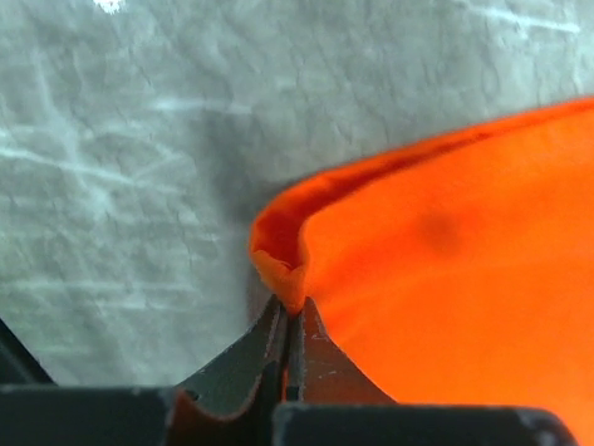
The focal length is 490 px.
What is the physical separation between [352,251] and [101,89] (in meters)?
0.09

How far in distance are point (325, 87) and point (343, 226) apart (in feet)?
0.15

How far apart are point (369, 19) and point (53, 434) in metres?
0.13

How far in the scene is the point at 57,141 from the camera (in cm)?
14.1

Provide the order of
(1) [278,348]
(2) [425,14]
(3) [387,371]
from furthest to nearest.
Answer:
(3) [387,371] → (2) [425,14] → (1) [278,348]

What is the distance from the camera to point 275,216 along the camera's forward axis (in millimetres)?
159

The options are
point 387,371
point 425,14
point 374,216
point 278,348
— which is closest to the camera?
point 278,348

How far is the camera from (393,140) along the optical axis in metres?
0.15

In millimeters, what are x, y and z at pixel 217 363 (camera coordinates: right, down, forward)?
(-15, 26, 91)

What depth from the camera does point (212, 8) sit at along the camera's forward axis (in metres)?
0.13

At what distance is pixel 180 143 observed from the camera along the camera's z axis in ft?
0.48

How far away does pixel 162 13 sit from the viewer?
12.8 cm

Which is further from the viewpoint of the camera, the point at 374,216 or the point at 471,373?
the point at 471,373

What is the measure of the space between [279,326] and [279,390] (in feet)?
0.12

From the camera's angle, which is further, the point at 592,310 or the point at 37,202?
the point at 592,310

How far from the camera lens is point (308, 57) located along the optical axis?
0.14m

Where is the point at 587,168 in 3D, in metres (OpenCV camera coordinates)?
(0.098, -0.018, 0.163)

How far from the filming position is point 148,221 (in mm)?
157

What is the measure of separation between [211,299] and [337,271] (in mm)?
46

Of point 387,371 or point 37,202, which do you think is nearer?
point 37,202

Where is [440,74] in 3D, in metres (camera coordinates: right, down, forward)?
(0.042, -0.044, 0.145)

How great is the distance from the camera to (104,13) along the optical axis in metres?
0.13

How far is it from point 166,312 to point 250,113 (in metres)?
0.08
